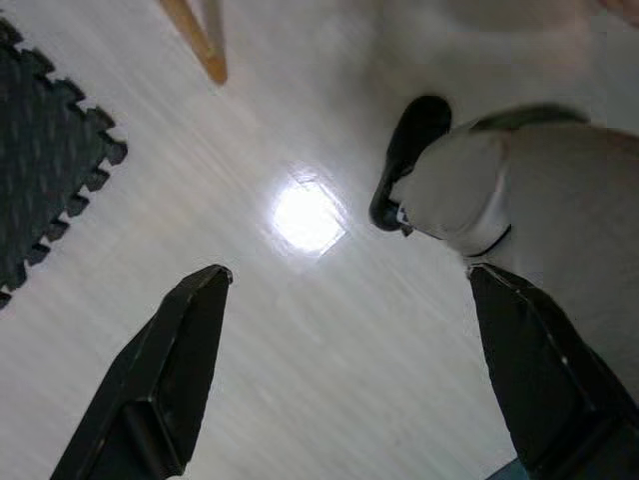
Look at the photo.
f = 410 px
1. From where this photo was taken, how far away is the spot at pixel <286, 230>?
Approximately 60.8 cm.
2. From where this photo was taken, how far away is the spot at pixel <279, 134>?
Approximately 57.1 cm.
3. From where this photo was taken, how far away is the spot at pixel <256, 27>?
Approximately 53.1 cm.
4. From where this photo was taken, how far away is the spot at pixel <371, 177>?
Approximately 58.8 cm.
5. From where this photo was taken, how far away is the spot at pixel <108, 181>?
Approximately 58.9 cm.
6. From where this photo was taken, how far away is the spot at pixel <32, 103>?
Approximately 51.6 cm.
